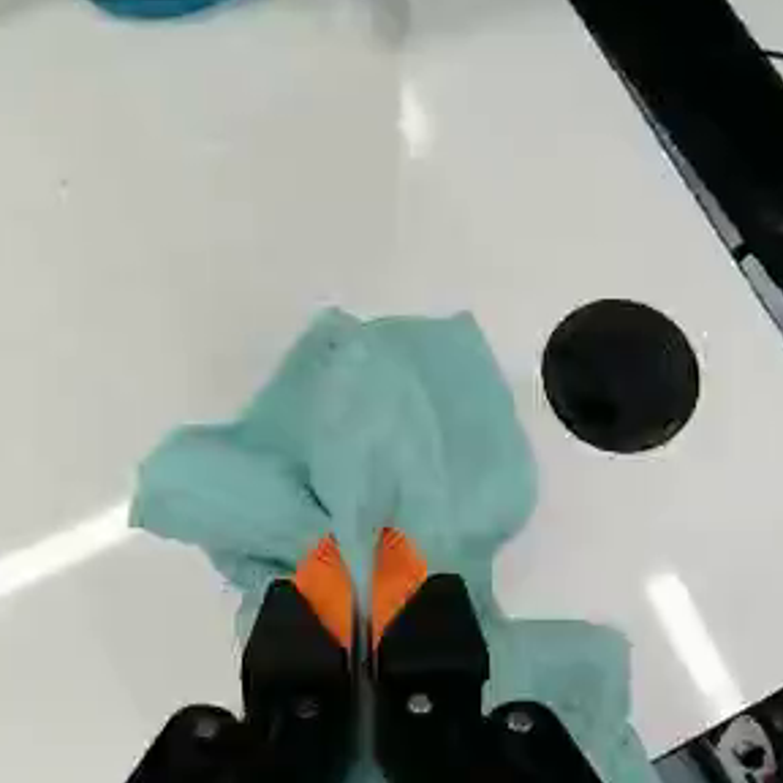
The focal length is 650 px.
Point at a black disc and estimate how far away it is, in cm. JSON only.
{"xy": [621, 371], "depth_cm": 36.9}
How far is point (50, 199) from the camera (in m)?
0.387
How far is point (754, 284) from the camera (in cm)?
40.0
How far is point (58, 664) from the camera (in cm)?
33.8
